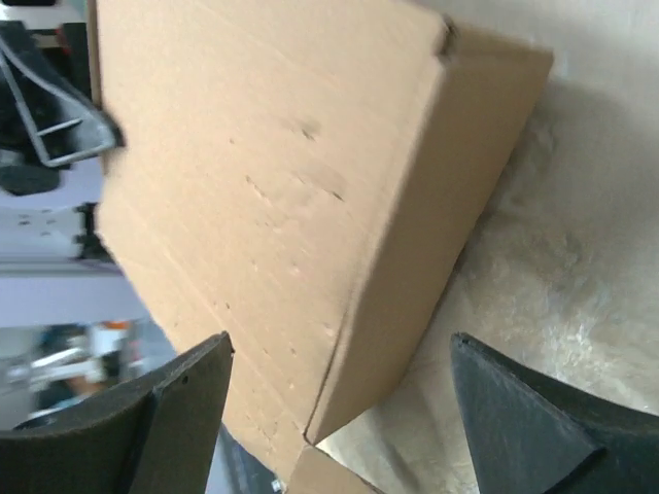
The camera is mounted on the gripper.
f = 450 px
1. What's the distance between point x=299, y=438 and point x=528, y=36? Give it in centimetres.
20.2 centimeters
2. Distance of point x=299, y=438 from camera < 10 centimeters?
nope
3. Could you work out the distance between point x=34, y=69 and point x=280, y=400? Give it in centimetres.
28.8 centimeters
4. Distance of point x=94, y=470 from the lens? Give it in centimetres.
7.1 centimeters
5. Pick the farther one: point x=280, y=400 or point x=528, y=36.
point x=280, y=400
